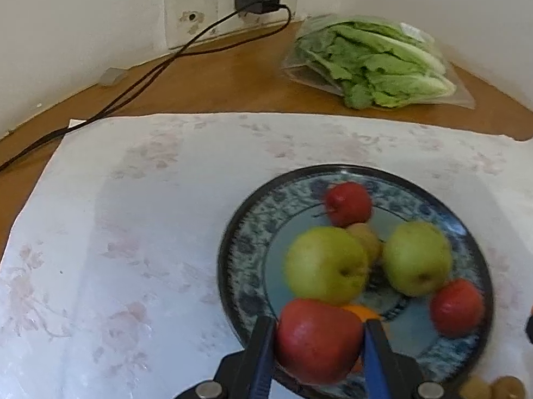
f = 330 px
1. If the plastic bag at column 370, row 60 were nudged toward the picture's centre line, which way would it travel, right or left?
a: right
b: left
b
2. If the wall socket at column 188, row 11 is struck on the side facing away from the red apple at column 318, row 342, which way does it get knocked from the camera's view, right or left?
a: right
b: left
a
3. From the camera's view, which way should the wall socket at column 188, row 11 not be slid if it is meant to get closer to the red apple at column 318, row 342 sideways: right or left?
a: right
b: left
b
